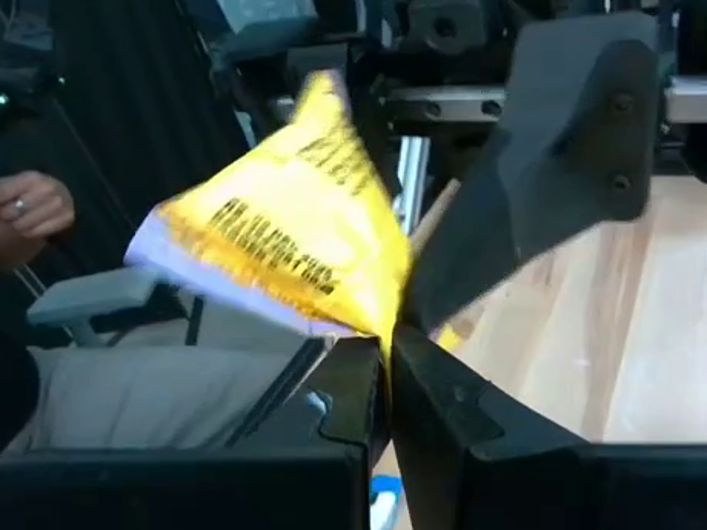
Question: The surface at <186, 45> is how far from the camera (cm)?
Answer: 223.4 cm

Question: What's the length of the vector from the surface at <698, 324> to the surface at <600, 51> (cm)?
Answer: 24.7 cm

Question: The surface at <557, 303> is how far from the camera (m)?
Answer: 0.340 m

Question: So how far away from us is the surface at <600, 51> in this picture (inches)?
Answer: 4.4 in

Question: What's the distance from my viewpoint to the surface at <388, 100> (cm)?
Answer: 17.1 cm

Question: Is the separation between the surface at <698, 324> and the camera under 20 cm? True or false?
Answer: false

